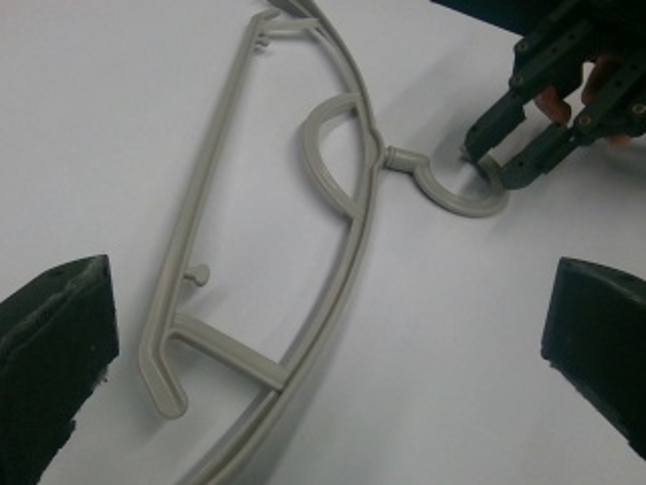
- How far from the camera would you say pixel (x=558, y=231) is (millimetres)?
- Approx. 280 millimetres
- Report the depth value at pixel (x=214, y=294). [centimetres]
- Approx. 20.0 centimetres
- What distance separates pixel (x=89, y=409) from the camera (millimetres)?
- Approx. 157 millimetres
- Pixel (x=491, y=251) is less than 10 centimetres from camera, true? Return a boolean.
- False
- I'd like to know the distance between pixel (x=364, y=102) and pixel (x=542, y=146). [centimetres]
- Approx. 12.9 centimetres
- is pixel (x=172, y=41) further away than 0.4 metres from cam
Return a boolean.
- False
